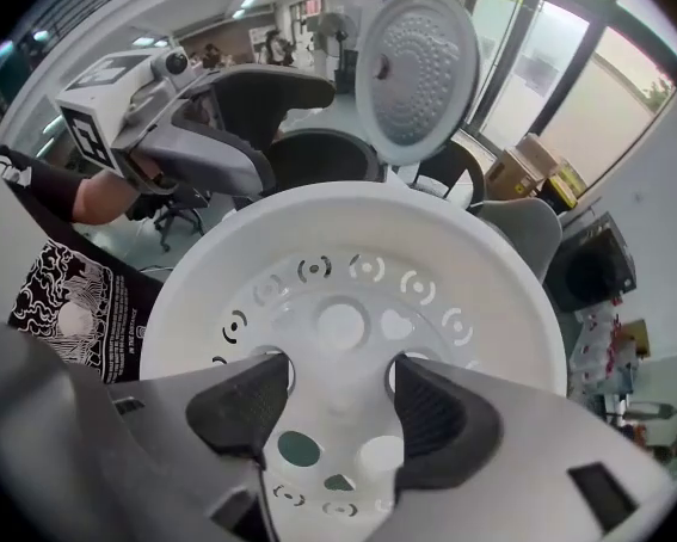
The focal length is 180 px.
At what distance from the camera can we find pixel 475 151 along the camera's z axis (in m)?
2.20

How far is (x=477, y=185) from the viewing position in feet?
2.91

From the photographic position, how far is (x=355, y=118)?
2.52m

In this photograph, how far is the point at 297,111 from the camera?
2695 millimetres
